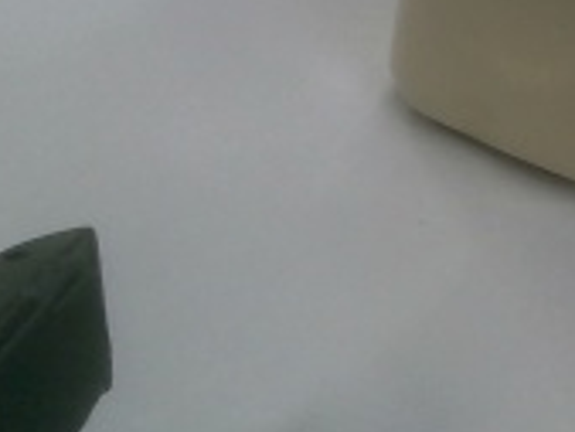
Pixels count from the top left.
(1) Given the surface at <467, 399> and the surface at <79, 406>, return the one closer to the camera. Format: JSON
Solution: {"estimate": "surface at <79, 406>"}
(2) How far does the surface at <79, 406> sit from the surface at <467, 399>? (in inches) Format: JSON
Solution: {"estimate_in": 3.8}
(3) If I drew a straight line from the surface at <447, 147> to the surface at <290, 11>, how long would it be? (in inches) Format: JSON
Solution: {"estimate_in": 3.1}
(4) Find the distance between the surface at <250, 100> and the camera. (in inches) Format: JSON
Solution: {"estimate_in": 8.6}
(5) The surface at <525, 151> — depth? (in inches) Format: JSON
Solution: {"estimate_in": 7.7}
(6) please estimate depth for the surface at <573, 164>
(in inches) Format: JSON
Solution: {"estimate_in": 7.5}
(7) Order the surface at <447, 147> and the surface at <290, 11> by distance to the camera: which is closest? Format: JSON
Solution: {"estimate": "surface at <447, 147>"}
